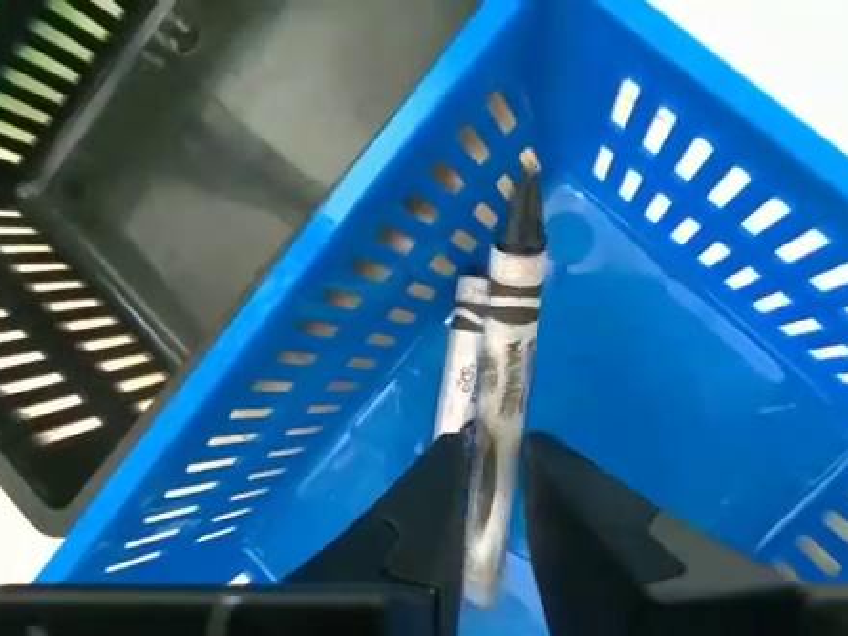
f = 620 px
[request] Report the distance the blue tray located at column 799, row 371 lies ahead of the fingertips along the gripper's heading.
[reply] approximately 2.2 cm
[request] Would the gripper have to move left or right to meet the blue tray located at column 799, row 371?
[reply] right
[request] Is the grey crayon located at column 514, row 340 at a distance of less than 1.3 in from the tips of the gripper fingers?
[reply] yes
